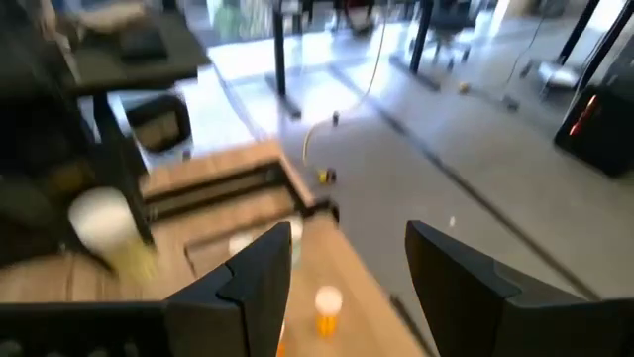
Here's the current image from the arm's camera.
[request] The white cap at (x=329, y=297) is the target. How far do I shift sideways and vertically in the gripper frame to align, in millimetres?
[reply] In the end effector's frame, pointing the fingers straight at the white cap at (x=329, y=297) calls for a shift of 4 mm left and 166 mm down.
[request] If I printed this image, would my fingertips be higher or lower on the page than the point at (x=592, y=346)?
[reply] The fingertips are higher in the image.
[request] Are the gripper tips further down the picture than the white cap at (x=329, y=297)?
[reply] No.
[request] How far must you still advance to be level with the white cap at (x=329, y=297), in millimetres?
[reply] The forward offset of the white cap at (x=329, y=297) from the gripper's fingertips along the approach axis is 160 mm.
